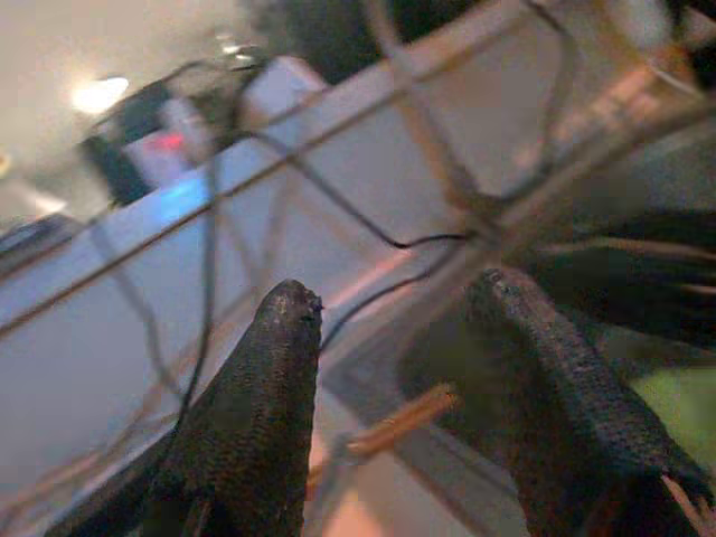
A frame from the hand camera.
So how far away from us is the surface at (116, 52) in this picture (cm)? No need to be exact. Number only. 49
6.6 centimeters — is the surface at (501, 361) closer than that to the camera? no
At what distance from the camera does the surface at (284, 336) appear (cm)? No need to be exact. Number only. 8
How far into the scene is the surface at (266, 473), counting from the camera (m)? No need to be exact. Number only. 0.06
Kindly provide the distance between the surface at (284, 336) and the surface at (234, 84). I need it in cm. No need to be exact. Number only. 46
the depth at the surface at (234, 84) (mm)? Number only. 471
